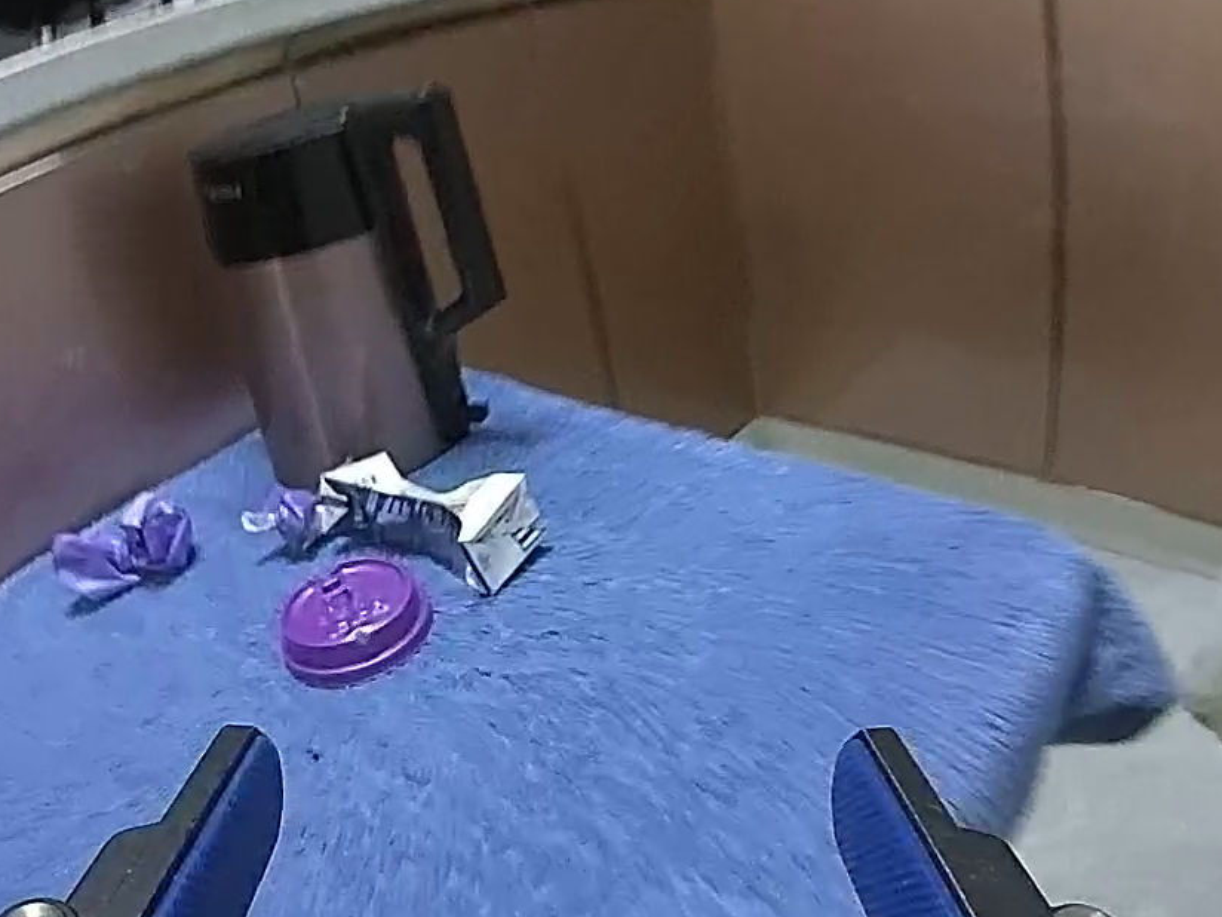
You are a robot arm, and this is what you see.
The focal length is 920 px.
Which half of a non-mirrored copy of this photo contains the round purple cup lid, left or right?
Left.
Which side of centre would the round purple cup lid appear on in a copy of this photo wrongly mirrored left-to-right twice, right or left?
Left.
